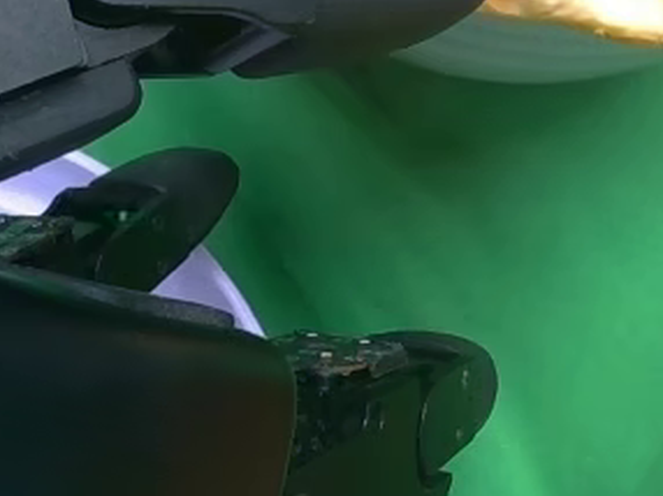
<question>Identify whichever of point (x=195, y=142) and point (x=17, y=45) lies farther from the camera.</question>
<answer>point (x=195, y=142)</answer>
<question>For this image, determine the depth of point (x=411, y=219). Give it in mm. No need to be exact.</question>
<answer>239</answer>
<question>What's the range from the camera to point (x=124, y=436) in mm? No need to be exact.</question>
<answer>86</answer>
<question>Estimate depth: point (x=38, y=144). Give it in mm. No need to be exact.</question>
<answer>106</answer>
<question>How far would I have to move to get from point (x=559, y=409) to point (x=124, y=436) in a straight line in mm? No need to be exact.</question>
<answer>159</answer>
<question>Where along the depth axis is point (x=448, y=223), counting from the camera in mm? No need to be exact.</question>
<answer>240</answer>
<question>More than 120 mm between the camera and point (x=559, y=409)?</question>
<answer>yes</answer>
